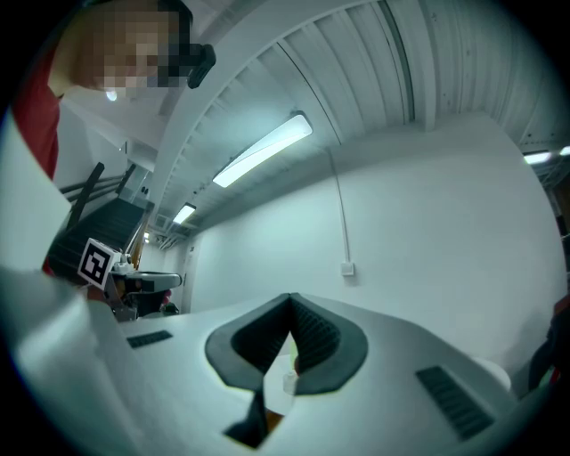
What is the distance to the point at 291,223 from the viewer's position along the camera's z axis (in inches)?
52.82

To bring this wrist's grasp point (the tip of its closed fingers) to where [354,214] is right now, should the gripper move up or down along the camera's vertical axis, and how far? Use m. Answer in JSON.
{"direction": "up", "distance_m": 0.157}

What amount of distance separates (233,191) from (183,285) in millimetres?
2813

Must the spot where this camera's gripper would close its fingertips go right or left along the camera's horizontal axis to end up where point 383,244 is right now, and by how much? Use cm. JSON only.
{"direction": "right", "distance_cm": 66.1}

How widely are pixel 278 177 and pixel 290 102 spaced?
933 mm

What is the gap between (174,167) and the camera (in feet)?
5.040

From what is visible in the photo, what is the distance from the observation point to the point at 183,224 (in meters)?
2.971

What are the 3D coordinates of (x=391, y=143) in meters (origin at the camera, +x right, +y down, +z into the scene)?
(0.968, -0.783, 0.948)

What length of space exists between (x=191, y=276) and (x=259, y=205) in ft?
7.941

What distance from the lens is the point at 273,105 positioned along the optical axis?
3.122 feet

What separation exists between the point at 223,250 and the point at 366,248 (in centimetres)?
190.8

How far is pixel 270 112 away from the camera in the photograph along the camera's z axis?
1017mm

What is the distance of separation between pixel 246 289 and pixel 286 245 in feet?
2.328

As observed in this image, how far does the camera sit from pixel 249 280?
1.420 metres

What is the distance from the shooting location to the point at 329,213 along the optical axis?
1.127 meters

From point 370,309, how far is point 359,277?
0.745ft

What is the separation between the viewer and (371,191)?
3.152 ft

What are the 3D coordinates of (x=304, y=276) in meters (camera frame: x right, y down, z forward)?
(0.136, 0.409, 1.072)

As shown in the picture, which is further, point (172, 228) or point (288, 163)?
point (172, 228)

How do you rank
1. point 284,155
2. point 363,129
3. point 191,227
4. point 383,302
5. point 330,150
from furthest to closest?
point 191,227, point 284,155, point 330,150, point 363,129, point 383,302

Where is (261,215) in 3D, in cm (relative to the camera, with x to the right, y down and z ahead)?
(-33.3, -14.4, 166.7)

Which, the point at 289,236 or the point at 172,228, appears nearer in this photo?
the point at 289,236

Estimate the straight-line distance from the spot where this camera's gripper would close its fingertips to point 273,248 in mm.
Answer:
1277

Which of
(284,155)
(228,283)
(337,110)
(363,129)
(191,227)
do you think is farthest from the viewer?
(191,227)

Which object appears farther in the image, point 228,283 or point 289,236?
point 228,283

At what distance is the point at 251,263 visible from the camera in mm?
1492

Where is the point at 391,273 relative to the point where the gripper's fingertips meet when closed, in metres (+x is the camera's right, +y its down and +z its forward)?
(0.676, 0.247, 0.609)
